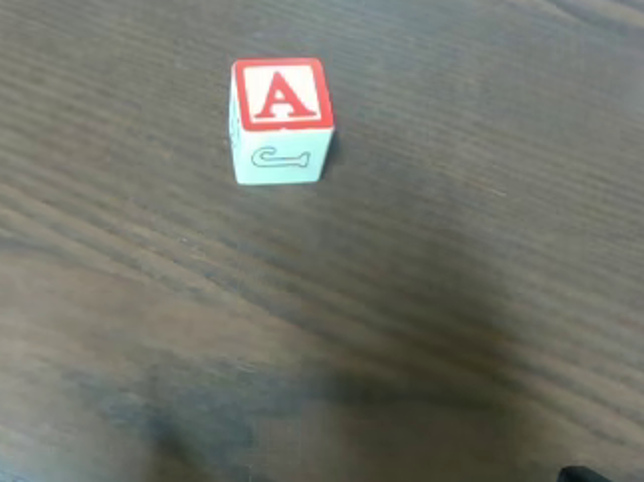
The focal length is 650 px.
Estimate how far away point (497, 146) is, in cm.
24.2
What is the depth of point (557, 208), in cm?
23.2
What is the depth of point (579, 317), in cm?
21.3
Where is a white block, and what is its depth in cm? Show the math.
Pixel: (280, 106)
Edges: (278, 60), (284, 182)
Apparent size = √((284 − 278)² + (182 − 60)²) = 122 px
Real size ≈ 4.0 cm
Distance = focal length × real size / apparent size = 650 × 4.0 / 122 = 21.3 cm
